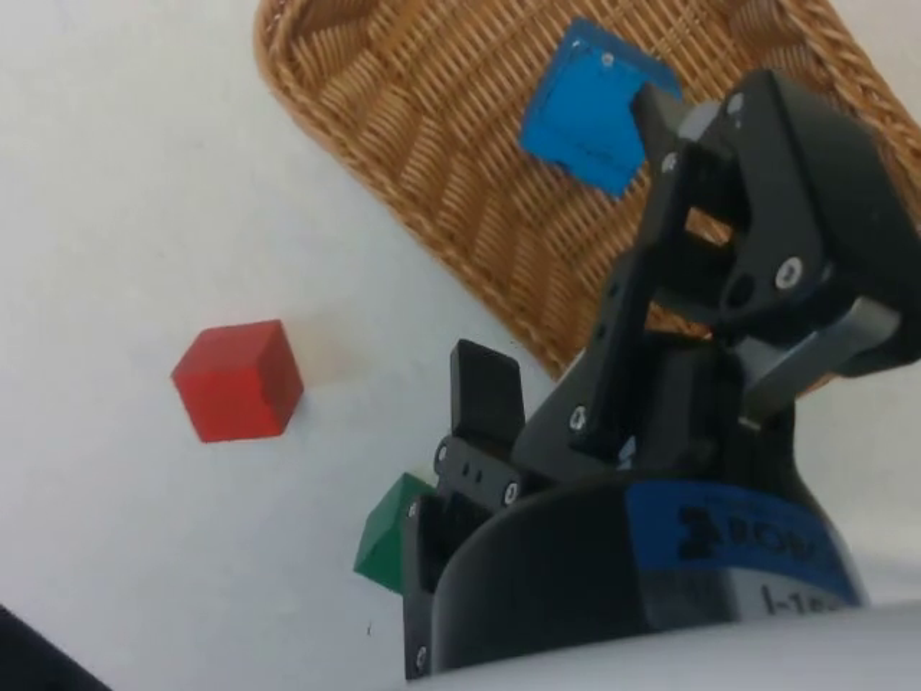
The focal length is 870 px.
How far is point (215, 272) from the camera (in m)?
0.493
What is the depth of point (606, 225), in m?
0.438
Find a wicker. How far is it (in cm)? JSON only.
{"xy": [413, 89], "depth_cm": 41.3}
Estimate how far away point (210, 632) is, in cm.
66.0
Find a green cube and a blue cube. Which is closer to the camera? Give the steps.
Green cube: at (379, 560), depth ≈ 53.2 cm
Blue cube: at (577, 125), depth ≈ 36.0 cm
Compare the depths: 36.0 < 53.2
Answer: blue cube
